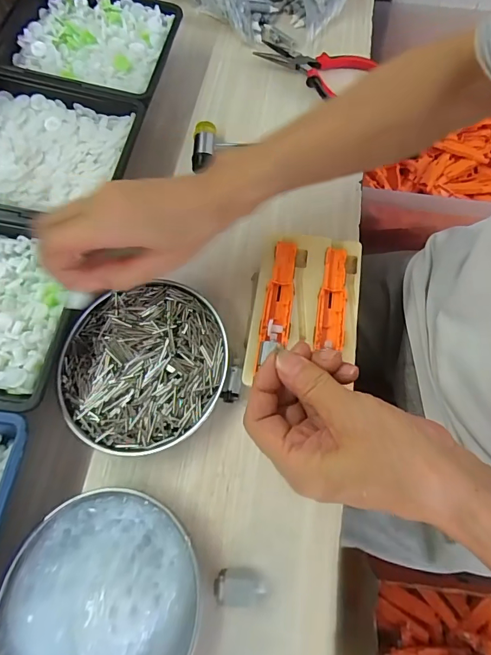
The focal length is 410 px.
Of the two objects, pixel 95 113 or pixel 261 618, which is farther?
pixel 95 113

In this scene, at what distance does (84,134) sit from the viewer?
383mm

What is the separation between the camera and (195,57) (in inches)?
17.95

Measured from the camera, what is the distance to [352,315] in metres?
0.348

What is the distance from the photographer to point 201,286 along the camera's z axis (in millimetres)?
386

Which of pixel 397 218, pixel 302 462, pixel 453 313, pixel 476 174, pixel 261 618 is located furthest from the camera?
pixel 476 174

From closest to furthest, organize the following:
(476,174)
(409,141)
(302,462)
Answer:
(302,462) < (409,141) < (476,174)

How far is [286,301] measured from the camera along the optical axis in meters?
0.358

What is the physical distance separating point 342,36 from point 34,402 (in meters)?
0.513

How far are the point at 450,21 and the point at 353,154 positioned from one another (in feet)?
1.571

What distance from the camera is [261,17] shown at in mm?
443

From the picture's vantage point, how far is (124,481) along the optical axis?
36.1cm

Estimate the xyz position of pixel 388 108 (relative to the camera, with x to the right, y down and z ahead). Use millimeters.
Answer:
(107, -163, 267)

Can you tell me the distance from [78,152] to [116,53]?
4.90 inches

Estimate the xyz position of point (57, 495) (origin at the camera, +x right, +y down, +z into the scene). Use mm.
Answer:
(-142, 120, 367)

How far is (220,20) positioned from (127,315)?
1.252 feet

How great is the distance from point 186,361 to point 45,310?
120mm

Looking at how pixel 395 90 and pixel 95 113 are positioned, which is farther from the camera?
pixel 95 113

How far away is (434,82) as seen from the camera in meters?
0.256

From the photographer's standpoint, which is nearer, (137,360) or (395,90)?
(395,90)

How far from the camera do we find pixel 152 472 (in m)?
0.360

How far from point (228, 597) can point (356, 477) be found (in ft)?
0.502

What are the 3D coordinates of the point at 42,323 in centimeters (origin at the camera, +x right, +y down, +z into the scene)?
(-15.8, -1.0, 34.5)
